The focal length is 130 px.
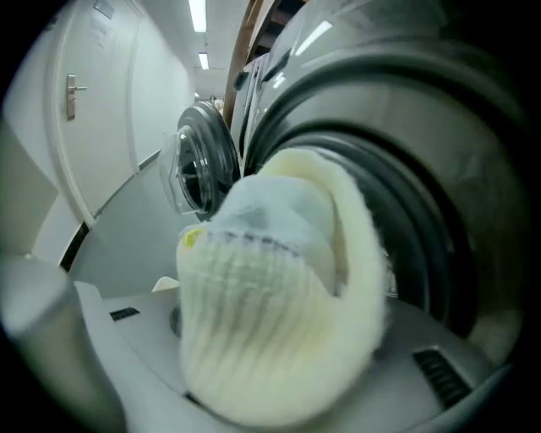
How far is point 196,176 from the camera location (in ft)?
1.00

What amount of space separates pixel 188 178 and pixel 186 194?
0.159 feet

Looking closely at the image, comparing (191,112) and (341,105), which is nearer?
(341,105)

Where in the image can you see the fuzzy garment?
(270, 296)

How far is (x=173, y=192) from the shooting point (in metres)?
0.31

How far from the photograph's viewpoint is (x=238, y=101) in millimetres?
612

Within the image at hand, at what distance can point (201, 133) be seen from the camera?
0.27 metres

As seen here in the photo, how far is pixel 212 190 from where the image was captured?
0.32 meters

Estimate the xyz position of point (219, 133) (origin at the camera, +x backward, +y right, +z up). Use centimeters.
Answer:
(-25.3, -12.0, 18.5)

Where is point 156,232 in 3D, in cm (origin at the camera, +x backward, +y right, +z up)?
(-66.5, -75.8, -13.2)

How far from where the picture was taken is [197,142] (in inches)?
11.10

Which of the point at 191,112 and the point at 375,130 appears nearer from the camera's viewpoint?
the point at 375,130

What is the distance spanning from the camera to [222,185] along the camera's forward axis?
302 millimetres

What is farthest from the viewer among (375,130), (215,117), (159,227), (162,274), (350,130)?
(159,227)

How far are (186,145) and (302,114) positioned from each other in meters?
0.33

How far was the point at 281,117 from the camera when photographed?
4.77 inches

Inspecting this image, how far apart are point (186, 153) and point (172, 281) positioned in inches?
18.70

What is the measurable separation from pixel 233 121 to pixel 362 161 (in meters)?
0.93
